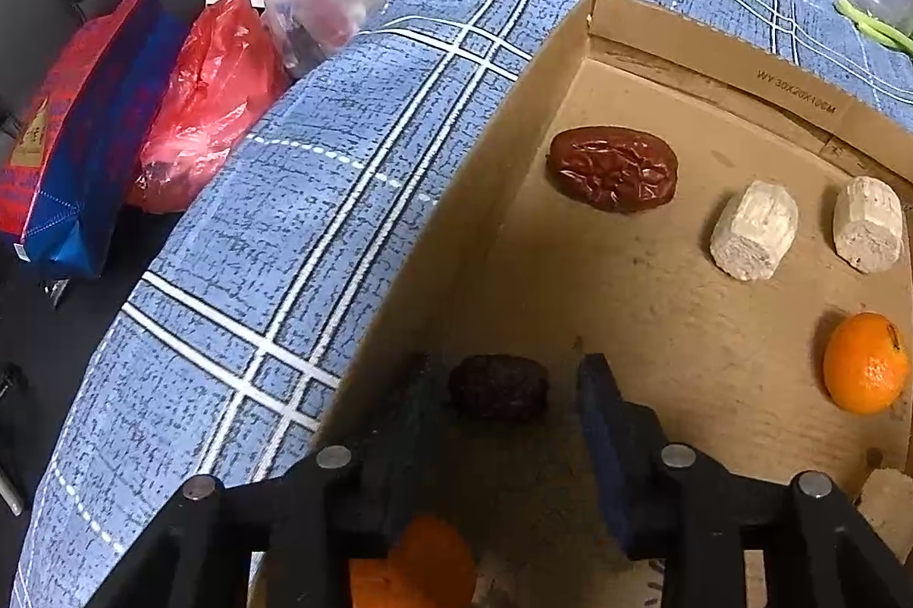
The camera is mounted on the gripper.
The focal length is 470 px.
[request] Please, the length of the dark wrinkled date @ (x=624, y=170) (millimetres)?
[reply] ~43 millimetres
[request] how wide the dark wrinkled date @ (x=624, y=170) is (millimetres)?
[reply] ~29 millimetres
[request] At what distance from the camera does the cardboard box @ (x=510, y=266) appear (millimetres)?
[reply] ~150 millimetres
